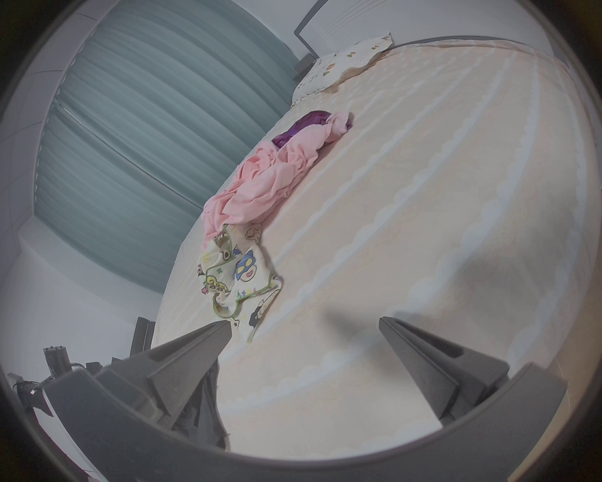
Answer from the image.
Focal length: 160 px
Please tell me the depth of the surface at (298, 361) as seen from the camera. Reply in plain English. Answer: The depth is 13.1 centimetres.
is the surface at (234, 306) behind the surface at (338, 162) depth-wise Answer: no
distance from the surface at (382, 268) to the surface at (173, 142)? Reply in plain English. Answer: Close to 176.8 centimetres.
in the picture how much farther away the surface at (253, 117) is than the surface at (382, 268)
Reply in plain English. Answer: Just about 106.5 centimetres.
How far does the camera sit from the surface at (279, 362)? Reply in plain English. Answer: Somewhere near 14.3 centimetres.
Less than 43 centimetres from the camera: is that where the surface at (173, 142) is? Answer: no
